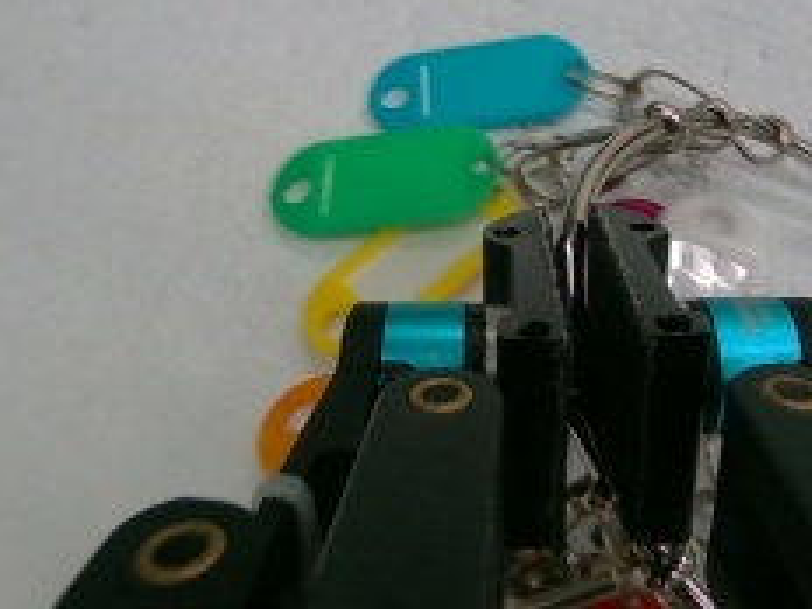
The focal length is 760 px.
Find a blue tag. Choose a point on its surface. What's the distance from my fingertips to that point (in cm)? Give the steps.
Where the fingertips would meet: at (549, 288), depth ~ 11.2 cm
Blue tag: at (481, 82), depth ~ 16.6 cm
Ahead = object depth - fingertip depth = 16.6 - 11.2 = 5.4 cm
Right of the fingertips ~ -1.1 cm
Down from the fingertips ~ -4.2 cm
Total distance = sqrt(ahead**2 + right**2 + down**2) = sqrt(5.4**2 + (-1.1)**2 + (-4.2)**2) = 6.9 cm
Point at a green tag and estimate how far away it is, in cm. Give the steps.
Location: (386, 180)
Edges: (269, 197), (499, 168)
Span in the image = sqrt((499 - 269)**2 + (197 - 168)**2) = 232 px
Actual span ~ 4.7 cm
Distance from the camera = focal length * actual span / span in the image = 760 * 4.7 / 232 = 15.4 cm
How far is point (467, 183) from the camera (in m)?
0.152
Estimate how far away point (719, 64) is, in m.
0.165
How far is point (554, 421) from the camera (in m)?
0.081
